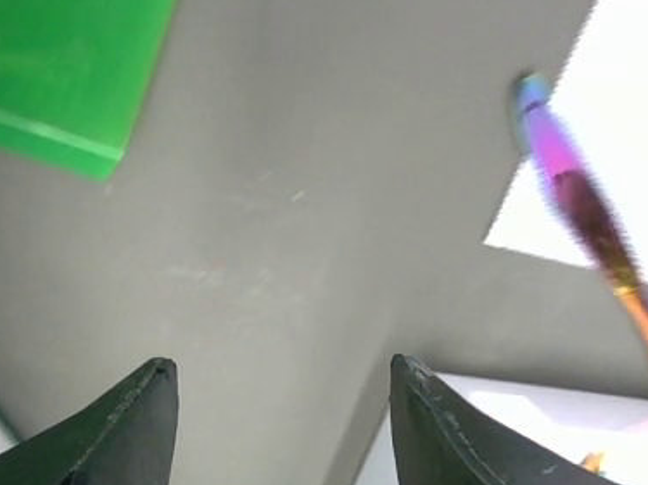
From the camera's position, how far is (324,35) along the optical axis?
22.3 centimetres

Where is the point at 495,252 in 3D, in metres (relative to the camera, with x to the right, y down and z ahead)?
(0.070, 0.005, 0.284)

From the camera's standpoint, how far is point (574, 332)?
32.1cm

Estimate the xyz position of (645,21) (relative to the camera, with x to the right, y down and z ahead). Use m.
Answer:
(0.121, -0.083, 0.267)

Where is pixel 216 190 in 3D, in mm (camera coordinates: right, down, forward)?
(-37, -17, 229)

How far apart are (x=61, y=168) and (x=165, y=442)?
0.110 meters

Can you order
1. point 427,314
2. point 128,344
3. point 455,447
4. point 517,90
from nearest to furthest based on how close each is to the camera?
point 455,447, point 128,344, point 517,90, point 427,314

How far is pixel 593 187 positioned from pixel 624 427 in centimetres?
11.3

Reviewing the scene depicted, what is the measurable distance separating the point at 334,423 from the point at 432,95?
0.141 meters

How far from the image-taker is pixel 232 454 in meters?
0.274

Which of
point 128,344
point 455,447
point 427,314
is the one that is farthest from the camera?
point 427,314

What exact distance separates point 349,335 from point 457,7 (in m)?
0.127

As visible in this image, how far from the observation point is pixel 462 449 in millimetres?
93

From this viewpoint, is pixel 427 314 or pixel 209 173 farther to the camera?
pixel 427 314

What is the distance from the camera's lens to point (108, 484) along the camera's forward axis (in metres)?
0.090

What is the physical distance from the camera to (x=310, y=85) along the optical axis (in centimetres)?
22.7

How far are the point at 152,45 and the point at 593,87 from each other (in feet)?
0.554

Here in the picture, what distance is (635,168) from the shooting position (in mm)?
294

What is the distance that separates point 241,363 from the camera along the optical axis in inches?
10.19

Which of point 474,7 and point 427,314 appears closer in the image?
point 474,7

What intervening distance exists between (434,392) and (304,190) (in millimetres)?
132

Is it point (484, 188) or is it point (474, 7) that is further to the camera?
point (484, 188)

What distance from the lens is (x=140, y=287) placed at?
23.1 centimetres
